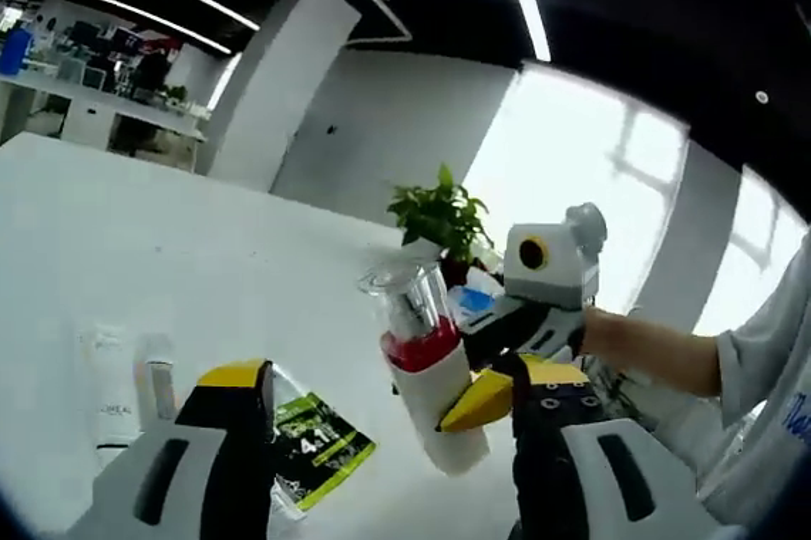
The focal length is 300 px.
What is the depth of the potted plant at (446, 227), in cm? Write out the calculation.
Physical size ≈ 32.8 cm
Opposite edges: (407, 187), (471, 253)
Size in the image = √((471 − 407)² + (253 − 187)²) = 92 px
Depth = focal length × physical size / size in the image = 300 × 32.8 / 92 = 107.0 cm
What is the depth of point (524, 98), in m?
2.266
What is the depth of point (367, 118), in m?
2.936
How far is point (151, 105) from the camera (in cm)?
221.1
